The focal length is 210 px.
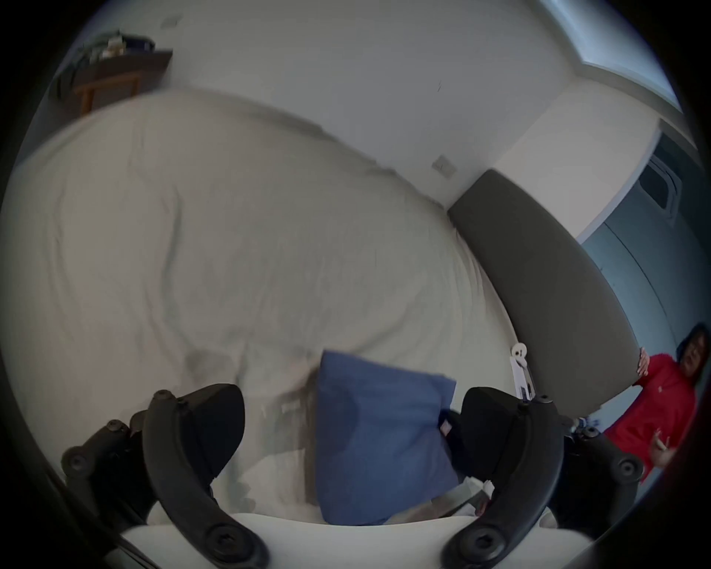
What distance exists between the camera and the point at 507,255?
2.969ft

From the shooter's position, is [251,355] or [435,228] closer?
[251,355]

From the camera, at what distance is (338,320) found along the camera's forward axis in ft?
0.951

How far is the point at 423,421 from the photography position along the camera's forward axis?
22.2 cm

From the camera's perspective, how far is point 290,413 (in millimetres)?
180

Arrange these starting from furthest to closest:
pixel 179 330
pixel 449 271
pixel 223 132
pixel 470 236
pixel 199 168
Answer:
pixel 470 236 → pixel 449 271 → pixel 223 132 → pixel 199 168 → pixel 179 330

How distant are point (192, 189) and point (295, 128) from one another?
756mm

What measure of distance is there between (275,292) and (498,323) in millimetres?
807

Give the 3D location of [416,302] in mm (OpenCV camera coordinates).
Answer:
(126, 35, 430)

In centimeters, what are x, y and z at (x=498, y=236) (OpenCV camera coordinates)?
(79.0, -27.6, 98.0)

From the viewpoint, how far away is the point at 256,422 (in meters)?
0.156

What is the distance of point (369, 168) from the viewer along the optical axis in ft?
3.025

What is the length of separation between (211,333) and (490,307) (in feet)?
2.873

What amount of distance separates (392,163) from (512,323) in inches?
45.03

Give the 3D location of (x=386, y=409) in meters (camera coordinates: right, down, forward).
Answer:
(0.034, 0.137, 0.207)

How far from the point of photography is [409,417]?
0.215 m

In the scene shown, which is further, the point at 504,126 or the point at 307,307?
the point at 504,126

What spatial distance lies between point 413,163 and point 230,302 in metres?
1.371

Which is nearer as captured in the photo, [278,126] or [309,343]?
[309,343]

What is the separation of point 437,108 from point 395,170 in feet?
1.659

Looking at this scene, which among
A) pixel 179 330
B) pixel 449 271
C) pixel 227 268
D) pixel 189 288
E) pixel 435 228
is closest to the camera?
pixel 179 330

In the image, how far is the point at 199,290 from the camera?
19.6 cm

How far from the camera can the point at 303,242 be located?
0.345 metres
